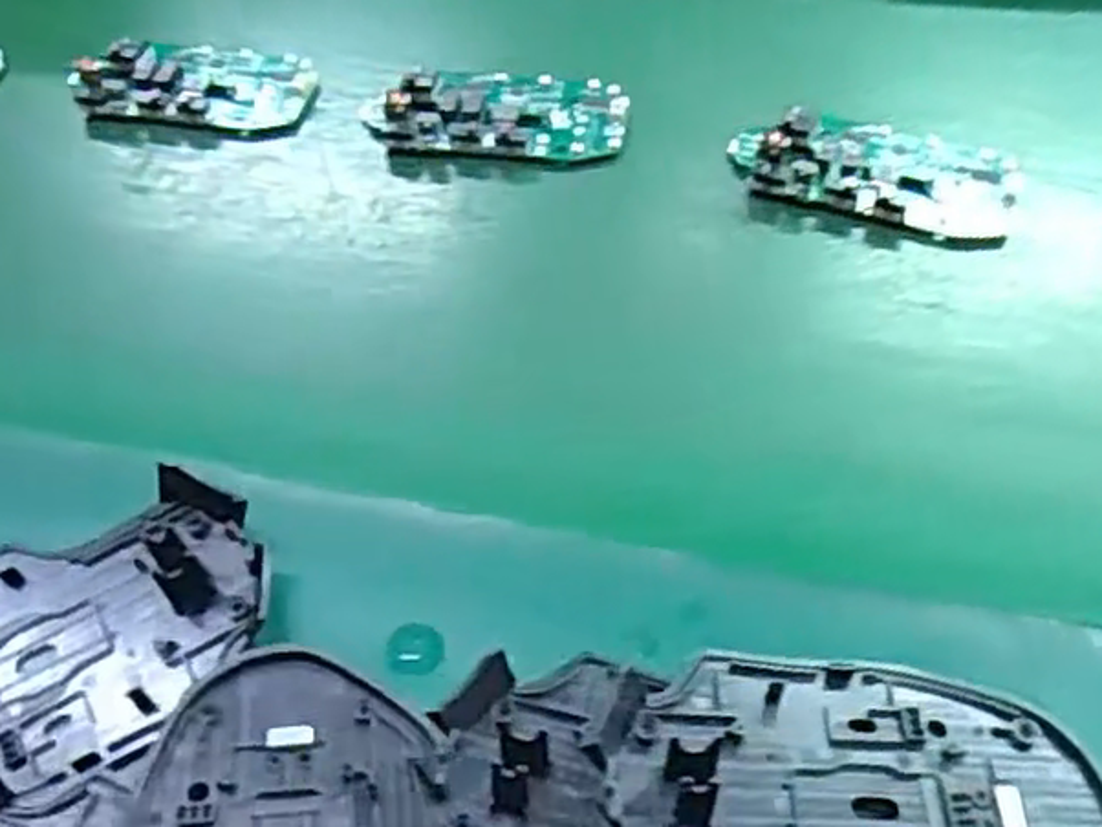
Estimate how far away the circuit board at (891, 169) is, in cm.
40.8
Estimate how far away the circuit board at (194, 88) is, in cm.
46.0
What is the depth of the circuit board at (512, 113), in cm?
43.9
